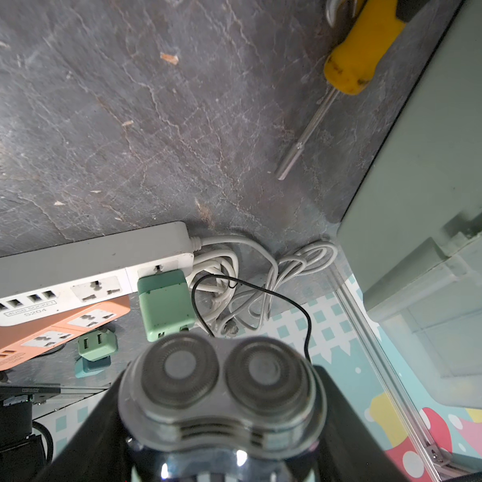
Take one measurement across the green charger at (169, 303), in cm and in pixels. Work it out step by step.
Actual size ≈ 4.1 cm
Opposite edges: (141, 311), (190, 298)
Apparent size = sqrt((190 - 141)^2 + (311 - 298)^2) = 51 px
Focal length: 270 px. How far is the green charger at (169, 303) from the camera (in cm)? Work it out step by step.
Distance = focal length * actual size / apparent size = 270 * 4.1 / 51 = 21.7 cm
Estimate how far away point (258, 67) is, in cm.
14.8
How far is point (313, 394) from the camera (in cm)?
6.3
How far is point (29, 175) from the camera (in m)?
0.15
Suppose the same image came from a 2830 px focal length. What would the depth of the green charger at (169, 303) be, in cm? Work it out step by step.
Distance = focal length * actual size / apparent size = 2830 * 4.1 / 51 = 227.5 cm
